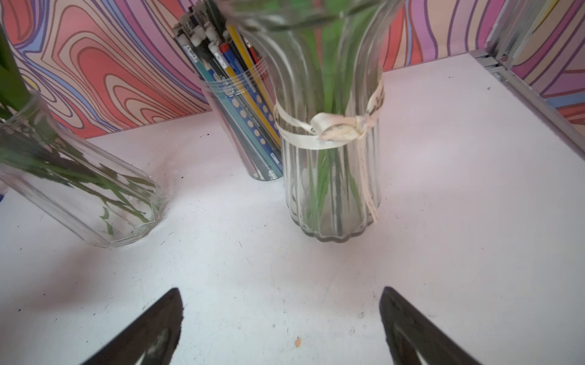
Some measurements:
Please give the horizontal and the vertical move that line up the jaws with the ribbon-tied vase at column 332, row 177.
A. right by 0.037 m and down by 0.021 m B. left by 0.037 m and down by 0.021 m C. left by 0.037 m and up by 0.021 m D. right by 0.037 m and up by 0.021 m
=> D
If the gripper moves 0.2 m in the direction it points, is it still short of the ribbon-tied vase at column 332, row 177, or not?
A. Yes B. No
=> B
